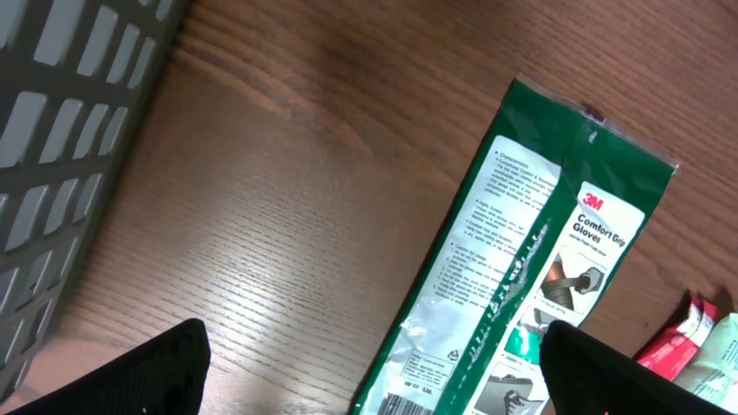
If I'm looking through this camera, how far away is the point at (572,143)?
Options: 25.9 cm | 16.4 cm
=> 25.9 cm
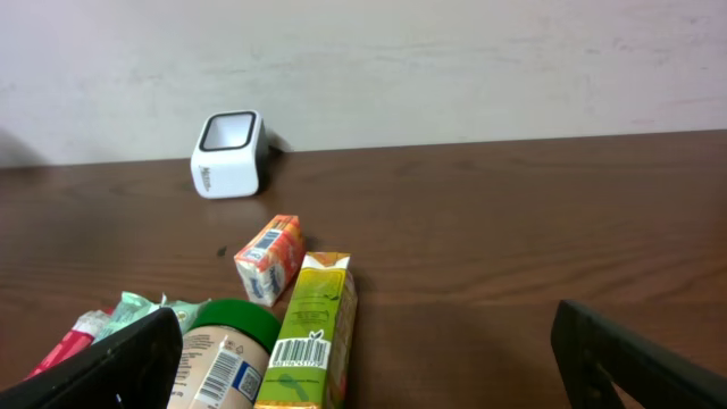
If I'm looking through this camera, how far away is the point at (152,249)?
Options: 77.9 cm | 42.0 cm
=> 42.0 cm
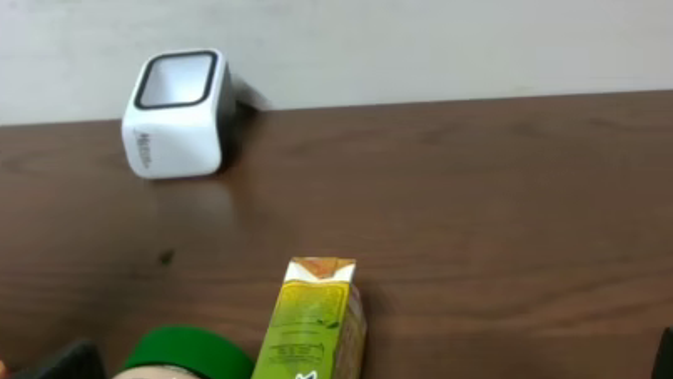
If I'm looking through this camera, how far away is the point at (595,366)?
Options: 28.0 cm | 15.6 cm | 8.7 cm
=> 28.0 cm
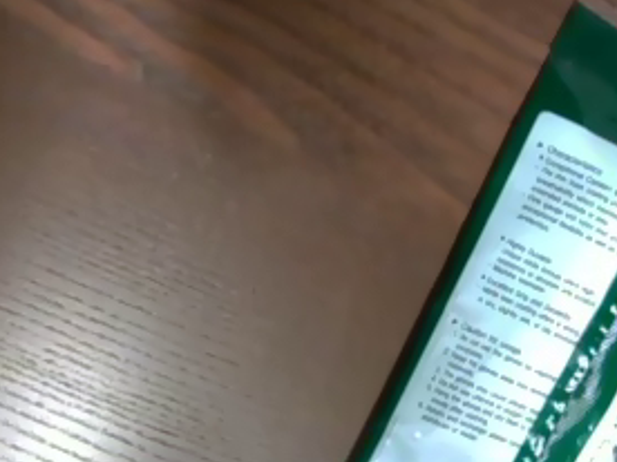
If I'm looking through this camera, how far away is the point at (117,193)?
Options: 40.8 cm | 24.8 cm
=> 24.8 cm
